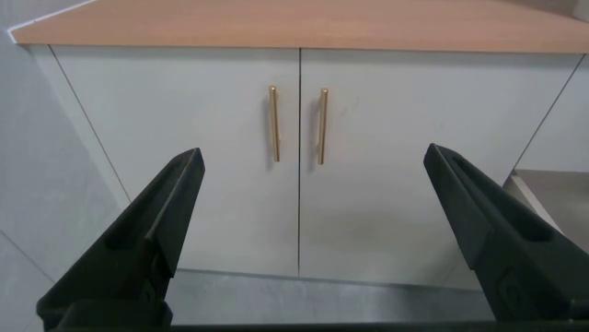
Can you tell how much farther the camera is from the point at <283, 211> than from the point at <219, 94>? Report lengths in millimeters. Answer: approx. 201 mm
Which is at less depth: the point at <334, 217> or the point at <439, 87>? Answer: the point at <439, 87>
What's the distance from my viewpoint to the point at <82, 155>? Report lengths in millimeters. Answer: approx. 614 mm
